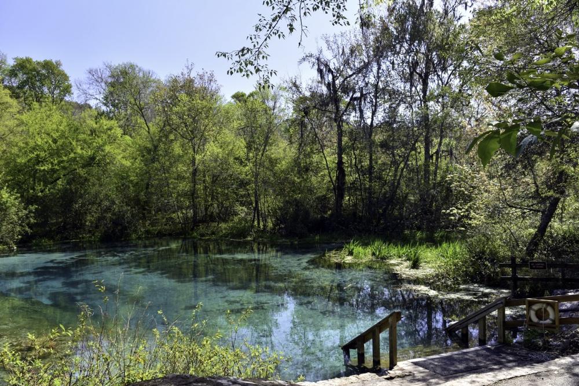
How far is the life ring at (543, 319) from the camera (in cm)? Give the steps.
Edges: (529, 313), (554, 313)
True size ≈ 34.5 cm
Size in pixels = 554 - 529 = 25 px
Focal length ≈ 420 px
Depth = focal length × true size / size in pixels = 420 × 34.5 / 25 = 579.6 cm
